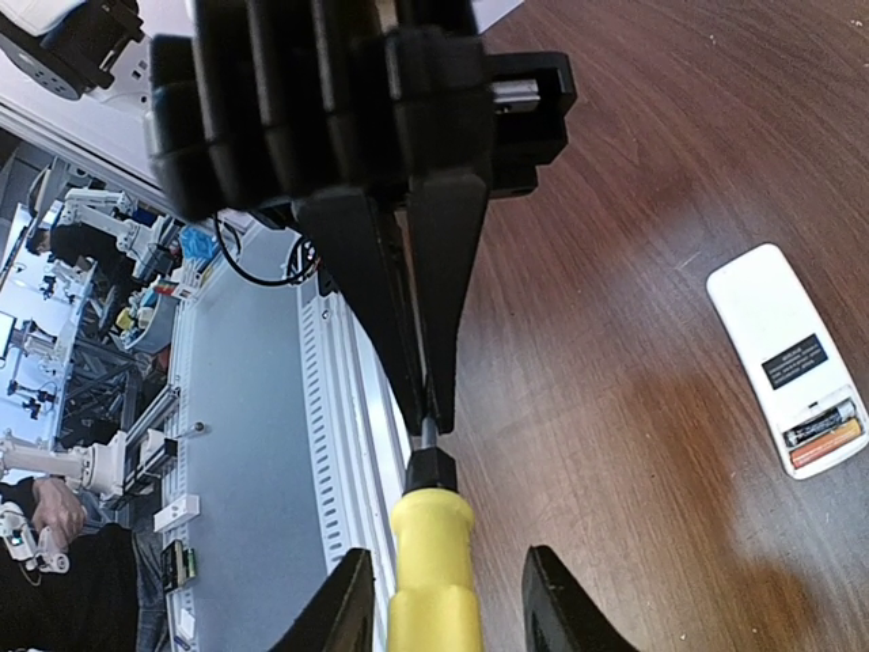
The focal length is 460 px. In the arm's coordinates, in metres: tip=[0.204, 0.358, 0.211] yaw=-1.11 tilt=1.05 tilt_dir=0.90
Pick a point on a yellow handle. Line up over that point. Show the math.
Yellow handle: at (436, 605)
Spot straight below the gripper: (448, 570)
Gap right in the image: about 0.012 m, after correcting for the viewing angle (in raw pixels, the point is left of the landing spot)
Gap up in the image: about -0.006 m
Image right, in the arm's axes = (cos(yaw), sin(yaw)) = (cos(-1.11), sin(-1.11)) = (0.445, -0.896)
Image up, in the arm's axes = (-sin(yaw), cos(yaw)) = (0.896, 0.445)
Move = gap right * image right + gap up * image up = 0.012 * (0.445, -0.896) + (-0.006) * (0.896, 0.445) = (0.000, -0.013) m
New position = tip + move = (0.204, 0.358) + (0.000, -0.013) = (0.204, 0.345) m
Distance to move = sqrt(0.000^2 + (-0.013)^2) = 0.013 m
Lined up before the move (within 0.02 m)? 0.013 < 0.02, so yes
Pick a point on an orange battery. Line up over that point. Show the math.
Orange battery: at (809, 455)
Spot straight below the gripper: (448, 570)
Gap right in the image: about 0.101 m
Gap up in the image: about 0.027 m
Image right, in the arm's axes = (cos(yaw), sin(yaw)) = (cos(-1.11), sin(-1.11)) = (0.445, -0.896)
Image up, in the arm's axes = (-sin(yaw), cos(yaw)) = (0.896, 0.445)
Move = gap right * image right + gap up * image up = 0.101 * (0.445, -0.896) + 0.027 * (0.896, 0.445) = (0.069, -0.078) m
New position = tip + move = (0.204, 0.358) + (0.069, -0.078) = (0.273, 0.280) m
Distance to move = sqrt(0.069^2 + (-0.078)^2) = 0.104 m
Lined up before the move (within 0.02 m)? 0.104 >= 0.02, so no
